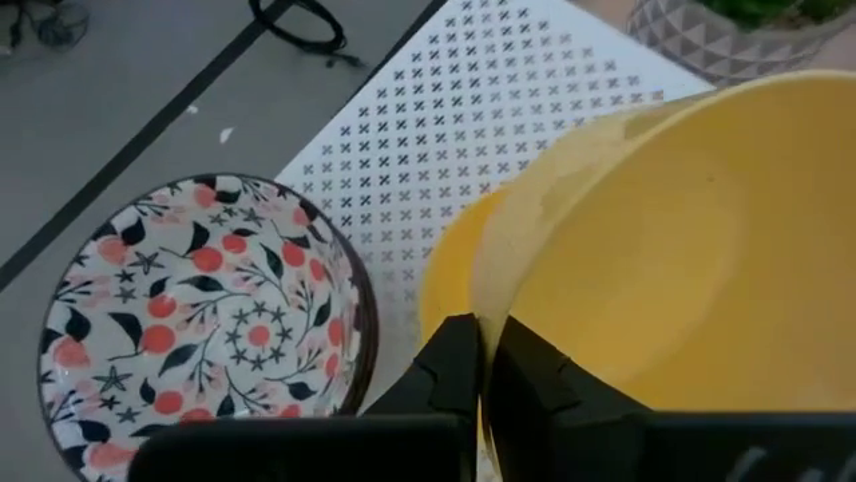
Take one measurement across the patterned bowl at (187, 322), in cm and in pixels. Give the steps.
True size ~ 12.5 cm
Opposite edges: (39, 364), (363, 266)
Size in pixels = sqrt((363 - 39)**2 + (364 - 266)**2) = 338 px
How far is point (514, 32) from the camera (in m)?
0.266
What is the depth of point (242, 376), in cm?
19.0
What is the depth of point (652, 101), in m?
0.244
